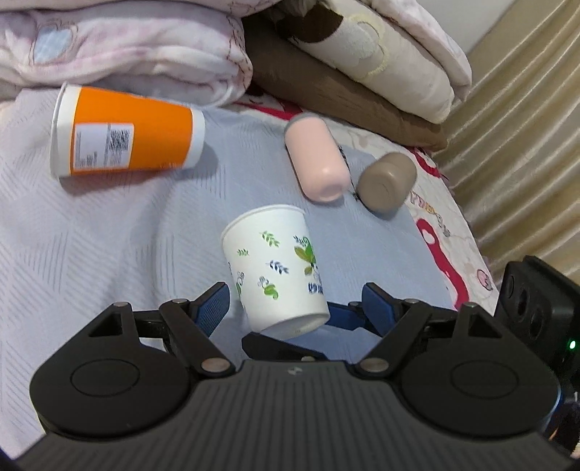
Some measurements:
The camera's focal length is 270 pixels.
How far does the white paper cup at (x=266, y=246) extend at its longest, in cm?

Roughly 8.8 centimeters at its longest.

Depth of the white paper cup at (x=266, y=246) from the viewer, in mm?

It's 163 millimeters away.

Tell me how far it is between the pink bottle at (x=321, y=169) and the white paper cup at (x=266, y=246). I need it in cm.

Just about 16.4 centimeters.

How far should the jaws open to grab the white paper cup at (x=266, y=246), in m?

Around 0.052 meters across.

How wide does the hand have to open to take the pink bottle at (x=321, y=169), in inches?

Around 2.3 inches across.

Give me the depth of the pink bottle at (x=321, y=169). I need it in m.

Roughly 0.300 meters from the viewpoint.

